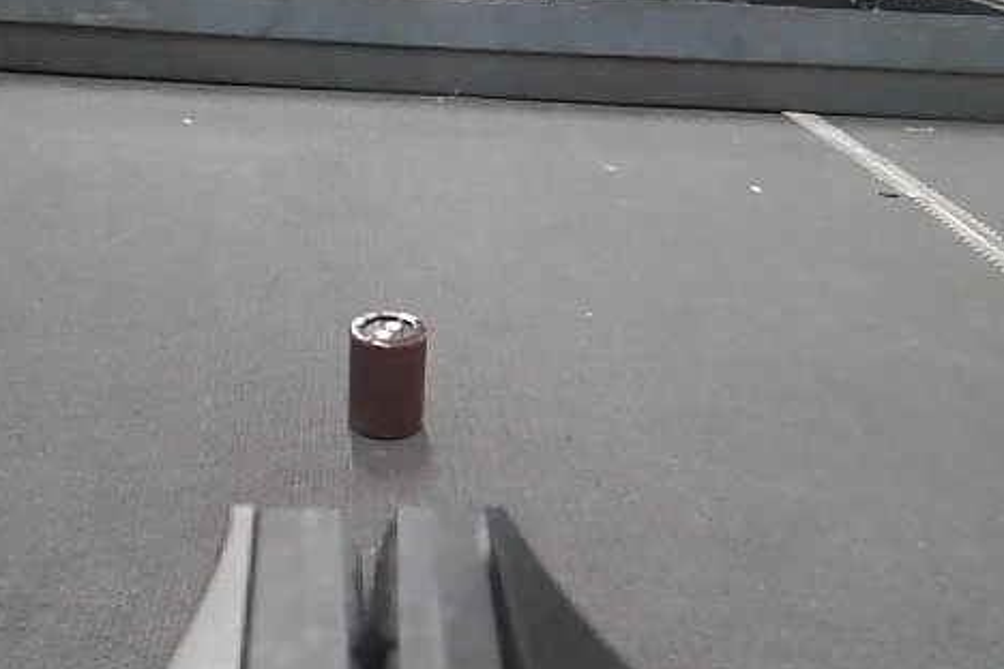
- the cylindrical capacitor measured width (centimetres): 3
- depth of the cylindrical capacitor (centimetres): 40
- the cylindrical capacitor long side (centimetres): 5
